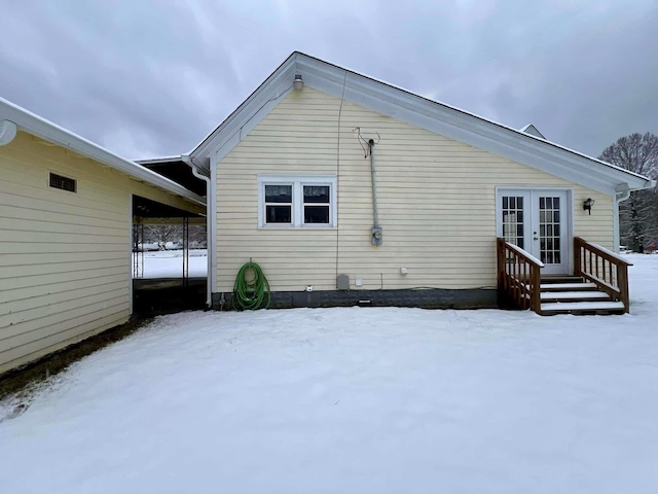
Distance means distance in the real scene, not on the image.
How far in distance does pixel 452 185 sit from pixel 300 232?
3.20 metres

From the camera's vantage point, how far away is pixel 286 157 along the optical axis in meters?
5.93

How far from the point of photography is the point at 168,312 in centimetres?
597

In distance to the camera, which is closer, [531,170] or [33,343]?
[33,343]

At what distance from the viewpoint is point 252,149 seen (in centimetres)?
589

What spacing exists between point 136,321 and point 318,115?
5.09 meters

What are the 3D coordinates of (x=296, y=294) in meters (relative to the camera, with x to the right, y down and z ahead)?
(-0.63, 0.93, 5.95)

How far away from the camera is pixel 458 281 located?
6.14 meters

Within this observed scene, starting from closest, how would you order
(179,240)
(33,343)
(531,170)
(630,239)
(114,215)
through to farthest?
(33,343)
(114,215)
(531,170)
(630,239)
(179,240)

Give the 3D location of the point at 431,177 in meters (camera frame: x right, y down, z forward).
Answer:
(2.06, -1.40, 6.15)

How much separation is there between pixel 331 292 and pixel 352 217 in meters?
1.53

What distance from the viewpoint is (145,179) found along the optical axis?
203 inches

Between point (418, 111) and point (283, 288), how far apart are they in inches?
173

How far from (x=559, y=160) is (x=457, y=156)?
2034 millimetres

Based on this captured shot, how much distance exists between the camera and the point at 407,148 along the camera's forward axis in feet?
20.1

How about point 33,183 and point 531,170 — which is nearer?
point 33,183

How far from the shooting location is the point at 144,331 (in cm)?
464

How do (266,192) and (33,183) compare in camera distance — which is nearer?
(33,183)

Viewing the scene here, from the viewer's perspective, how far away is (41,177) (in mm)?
3734

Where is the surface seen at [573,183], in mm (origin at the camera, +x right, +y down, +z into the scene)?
(5015, -1299, 6281)

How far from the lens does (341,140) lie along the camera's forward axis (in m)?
6.05

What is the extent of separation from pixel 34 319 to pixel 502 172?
7.85 m

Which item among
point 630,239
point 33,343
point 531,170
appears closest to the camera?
point 33,343
